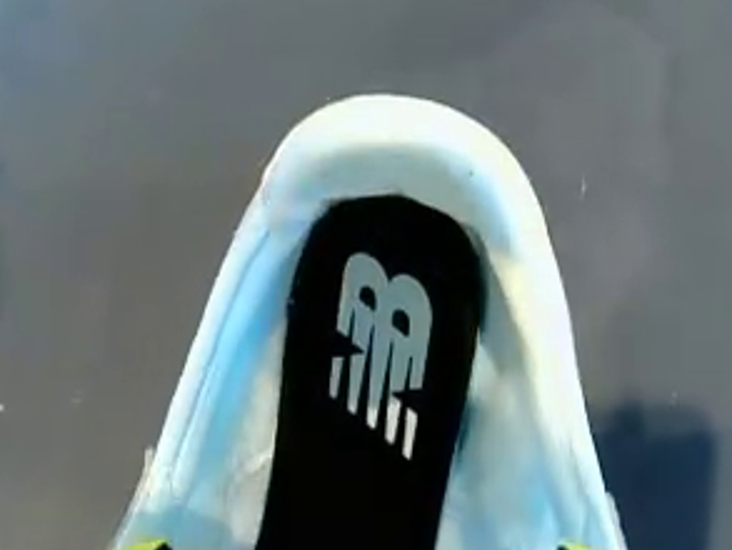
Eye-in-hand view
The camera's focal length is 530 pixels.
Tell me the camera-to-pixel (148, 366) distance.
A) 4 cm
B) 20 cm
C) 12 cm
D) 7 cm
B
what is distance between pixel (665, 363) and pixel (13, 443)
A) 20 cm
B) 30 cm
B
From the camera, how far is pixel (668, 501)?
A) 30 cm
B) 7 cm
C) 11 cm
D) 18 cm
D
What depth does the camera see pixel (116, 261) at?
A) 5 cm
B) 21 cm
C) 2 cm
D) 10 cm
B
